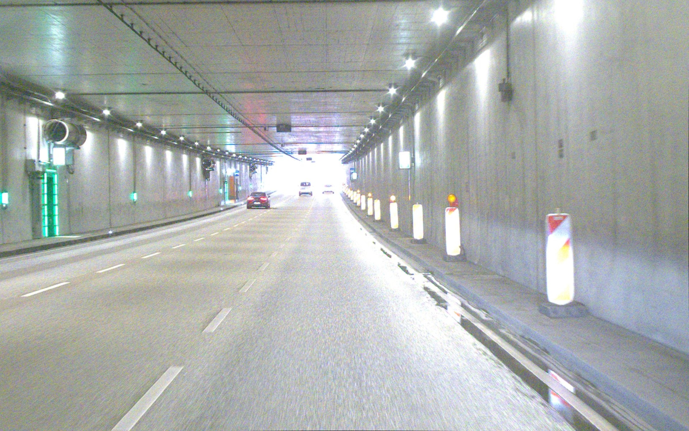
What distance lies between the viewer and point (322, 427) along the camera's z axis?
27.4 feet

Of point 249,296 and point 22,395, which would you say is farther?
point 249,296

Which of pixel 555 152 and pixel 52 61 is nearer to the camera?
pixel 555 152

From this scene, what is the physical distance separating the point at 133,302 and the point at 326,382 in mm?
7828

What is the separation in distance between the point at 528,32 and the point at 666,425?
12.4 meters

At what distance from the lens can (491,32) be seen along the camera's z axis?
22.7m

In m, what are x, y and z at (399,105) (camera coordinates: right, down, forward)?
(2.26, -4.16, 48.78)

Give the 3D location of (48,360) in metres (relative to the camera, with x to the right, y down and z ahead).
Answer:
(-2.71, 1.37, 11.35)

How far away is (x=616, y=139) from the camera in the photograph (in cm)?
1343

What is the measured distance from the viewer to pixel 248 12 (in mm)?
23750

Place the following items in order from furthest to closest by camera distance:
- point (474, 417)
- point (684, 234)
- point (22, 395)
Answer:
point (684, 234) > point (22, 395) > point (474, 417)

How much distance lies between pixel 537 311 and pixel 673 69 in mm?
5274

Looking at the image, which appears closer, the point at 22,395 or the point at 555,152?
the point at 22,395

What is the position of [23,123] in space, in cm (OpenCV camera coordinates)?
(-962, -264, 3712)

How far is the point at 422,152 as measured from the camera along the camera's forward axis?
144 ft

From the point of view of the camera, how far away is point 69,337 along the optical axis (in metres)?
13.2

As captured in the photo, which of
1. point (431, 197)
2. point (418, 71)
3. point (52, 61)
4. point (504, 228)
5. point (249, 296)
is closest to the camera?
point (249, 296)

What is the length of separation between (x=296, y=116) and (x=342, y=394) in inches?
1870

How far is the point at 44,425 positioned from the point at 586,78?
9019 mm

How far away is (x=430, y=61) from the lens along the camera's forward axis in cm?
3269

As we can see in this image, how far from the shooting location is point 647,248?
12.0m

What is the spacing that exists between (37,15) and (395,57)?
10.6 m

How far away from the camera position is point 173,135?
233 feet
